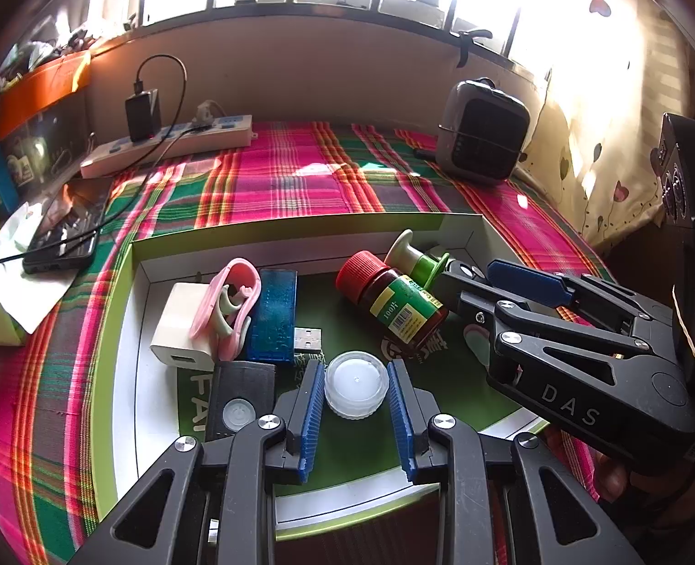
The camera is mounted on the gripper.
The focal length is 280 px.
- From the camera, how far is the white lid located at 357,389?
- Estimated at 4in.
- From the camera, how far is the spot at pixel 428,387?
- Estimated at 5in.
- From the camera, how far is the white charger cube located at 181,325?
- Estimated at 4in.
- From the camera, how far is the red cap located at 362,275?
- Estimated at 6in.
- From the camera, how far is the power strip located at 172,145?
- Estimated at 11in.
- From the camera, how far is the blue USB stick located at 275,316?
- Estimated at 5in.
